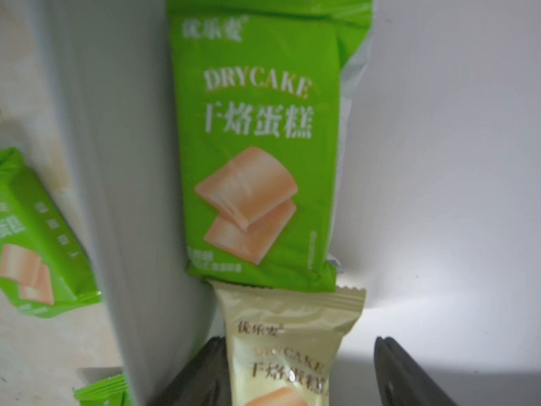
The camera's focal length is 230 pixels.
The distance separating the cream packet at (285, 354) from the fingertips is 2.2 centimetres.
